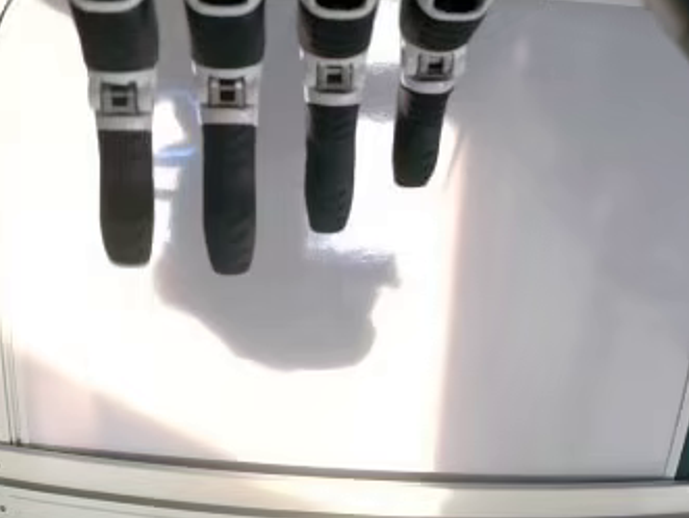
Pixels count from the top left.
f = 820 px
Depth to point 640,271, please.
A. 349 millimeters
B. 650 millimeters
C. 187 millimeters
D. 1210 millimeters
B
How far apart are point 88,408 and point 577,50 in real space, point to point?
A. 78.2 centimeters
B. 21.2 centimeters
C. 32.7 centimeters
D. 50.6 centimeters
D
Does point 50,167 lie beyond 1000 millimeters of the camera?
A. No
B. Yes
A
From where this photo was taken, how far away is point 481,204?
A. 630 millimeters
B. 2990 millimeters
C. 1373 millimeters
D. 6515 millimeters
A
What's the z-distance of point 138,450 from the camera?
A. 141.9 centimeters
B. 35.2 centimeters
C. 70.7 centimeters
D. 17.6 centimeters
C
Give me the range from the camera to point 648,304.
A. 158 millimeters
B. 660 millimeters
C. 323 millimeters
B
